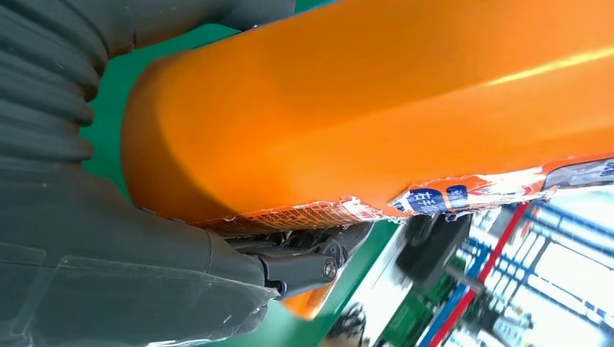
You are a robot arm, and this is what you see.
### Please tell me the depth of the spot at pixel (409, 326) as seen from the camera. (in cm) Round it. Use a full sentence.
The distance from the camera to the spot at pixel (409, 326) is 227 cm.

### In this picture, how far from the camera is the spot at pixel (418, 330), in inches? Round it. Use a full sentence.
The distance between the lens and the spot at pixel (418, 330) is 90 in.

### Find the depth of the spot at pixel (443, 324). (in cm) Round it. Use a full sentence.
The camera is separated from the spot at pixel (443, 324) by 221 cm.

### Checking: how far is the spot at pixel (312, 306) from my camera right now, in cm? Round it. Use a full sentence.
Seen from the camera, the spot at pixel (312, 306) lies at a depth of 47 cm.

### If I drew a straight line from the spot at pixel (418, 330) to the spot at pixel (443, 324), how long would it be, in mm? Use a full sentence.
The distance of the spot at pixel (418, 330) from the spot at pixel (443, 324) is about 182 mm.

